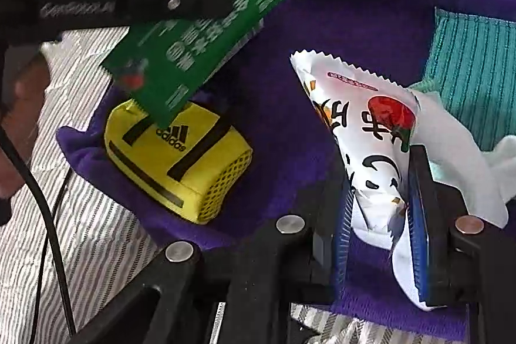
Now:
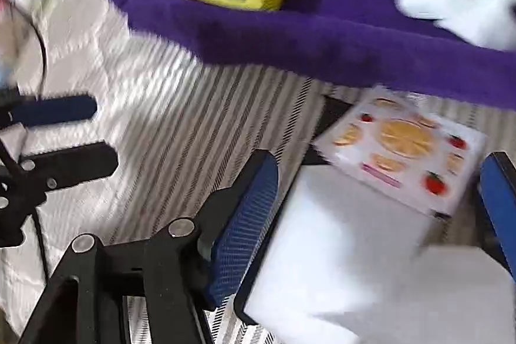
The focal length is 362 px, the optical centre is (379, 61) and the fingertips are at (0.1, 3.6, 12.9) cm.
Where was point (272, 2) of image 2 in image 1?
[211, 209]
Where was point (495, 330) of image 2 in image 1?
out of view
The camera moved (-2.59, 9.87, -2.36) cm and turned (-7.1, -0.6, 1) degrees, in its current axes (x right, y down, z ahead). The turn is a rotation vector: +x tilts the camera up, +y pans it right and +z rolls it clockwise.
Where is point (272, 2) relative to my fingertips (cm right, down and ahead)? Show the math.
Same point in image 1: (211, 209)
Lens distortion: too large to triangulate
Estimated depth ≈ 20.9 cm
Right of the camera ≈ -6.5 cm
Down from the camera ≈ -3.6 cm
Offset = (right, down, depth) - fingertips = (-6.5, -3.6, 20.9) - (0.1, 3.6, 12.9) = (-6.6, -7.2, 8.0) cm
Between the fingers? no
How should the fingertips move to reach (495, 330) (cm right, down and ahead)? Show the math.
Same point in image 1: out of view, so can't triangulate
Estimated depth ≈ 11.4 cm
Right of the camera ≈ 4.8 cm
Down from the camera ≈ 11.2 cm
Offset = (right, down, depth) - fingertips = (4.8, 11.2, 11.4) - (0.1, 3.6, 12.9) = (4.7, 7.6, -1.5) cm
Between the fingers? no
